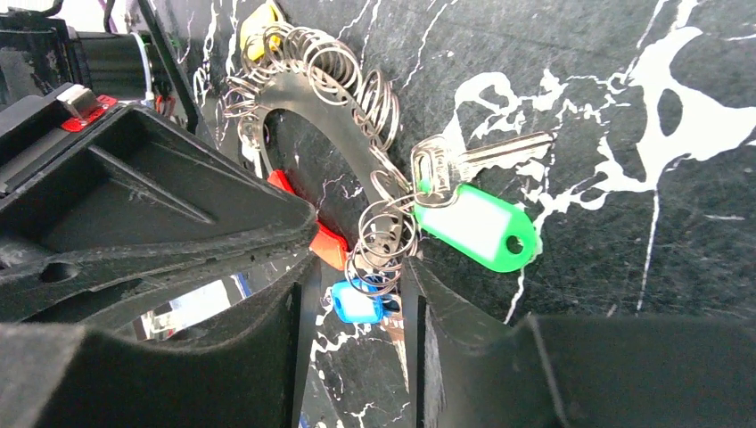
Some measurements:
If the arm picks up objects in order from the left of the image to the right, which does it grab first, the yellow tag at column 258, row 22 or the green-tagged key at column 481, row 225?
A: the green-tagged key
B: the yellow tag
B
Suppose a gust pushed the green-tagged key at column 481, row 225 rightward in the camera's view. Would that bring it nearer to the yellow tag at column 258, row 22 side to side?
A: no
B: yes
A
